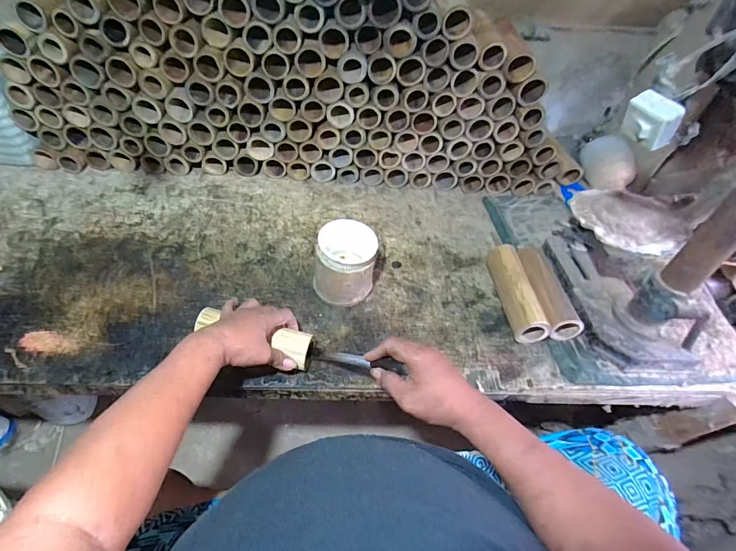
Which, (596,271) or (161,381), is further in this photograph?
(596,271)

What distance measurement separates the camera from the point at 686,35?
29.38 inches

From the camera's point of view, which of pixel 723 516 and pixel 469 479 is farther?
pixel 723 516

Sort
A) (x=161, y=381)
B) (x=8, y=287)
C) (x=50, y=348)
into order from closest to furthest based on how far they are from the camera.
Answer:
(x=161, y=381)
(x=50, y=348)
(x=8, y=287)

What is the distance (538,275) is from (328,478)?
20.42 inches

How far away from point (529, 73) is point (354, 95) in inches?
13.23

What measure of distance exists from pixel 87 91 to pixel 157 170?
0.20 metres

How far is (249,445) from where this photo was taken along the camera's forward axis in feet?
3.36

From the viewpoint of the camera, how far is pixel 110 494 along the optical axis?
280mm

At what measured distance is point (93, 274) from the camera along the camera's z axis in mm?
659

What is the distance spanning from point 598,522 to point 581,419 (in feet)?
2.26

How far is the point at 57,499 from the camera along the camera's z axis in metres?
0.26

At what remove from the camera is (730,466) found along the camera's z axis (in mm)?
848

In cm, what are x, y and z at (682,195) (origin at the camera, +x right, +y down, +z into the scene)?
(65.2, -16.9, 83.2)

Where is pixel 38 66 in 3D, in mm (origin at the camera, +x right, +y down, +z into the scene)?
(-629, -400, 673)

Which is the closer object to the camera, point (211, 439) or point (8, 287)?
point (8, 287)

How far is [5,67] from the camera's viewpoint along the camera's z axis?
65.4 cm

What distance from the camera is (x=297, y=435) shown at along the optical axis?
3.416ft

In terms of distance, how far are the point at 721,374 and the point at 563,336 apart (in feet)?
0.76

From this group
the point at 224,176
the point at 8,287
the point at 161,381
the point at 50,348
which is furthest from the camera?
the point at 224,176

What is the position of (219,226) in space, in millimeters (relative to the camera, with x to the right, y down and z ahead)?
(-308, -103, 767)

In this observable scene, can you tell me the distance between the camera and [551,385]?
608 mm

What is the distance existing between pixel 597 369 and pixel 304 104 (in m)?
0.70
